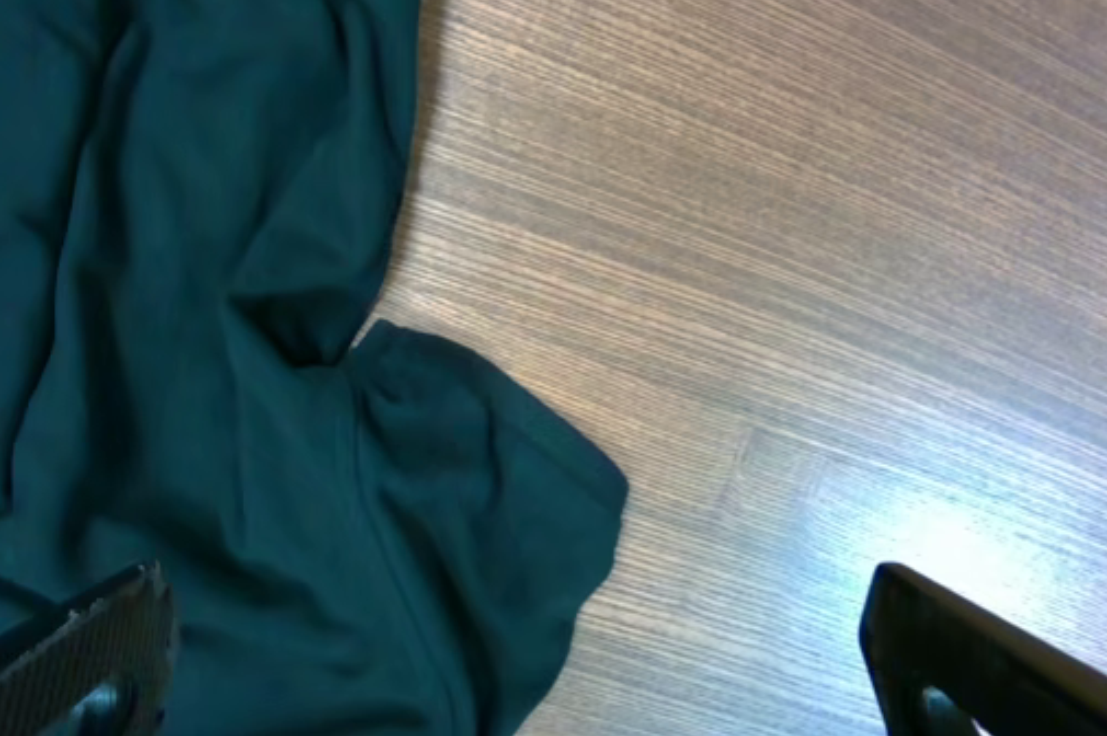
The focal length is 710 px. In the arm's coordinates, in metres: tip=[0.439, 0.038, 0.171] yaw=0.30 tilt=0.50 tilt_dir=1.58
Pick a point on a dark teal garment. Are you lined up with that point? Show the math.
Dark teal garment: pixel (117, 119)
Where the gripper would land: (451, 450)
Offset right in the image ≈ -0.116 m
Offset up in the image ≈ 0.113 m
Image right, in the arm's axes = (cos(yaw), sin(yaw)) = (cos(0.30), sin(0.30)) = (0.955, 0.296)
Image up, in the arm's axes = (-sin(yaw), cos(yaw)) = (-0.296, 0.955)
Move = offset right × image right + offset up × image up = -0.116 × (0.955, 0.296) + 0.113 × (-0.296, 0.955) = (-0.144, 0.074) m
Target = tip + move = (0.439, 0.038) + (-0.144, 0.074) = (0.295, 0.112) m
Distance to move = √((-0.144)² + 0.074²) = 0.162 m
Lined up (within 0.02 m)? 0.162 ≥ 0.02, so no
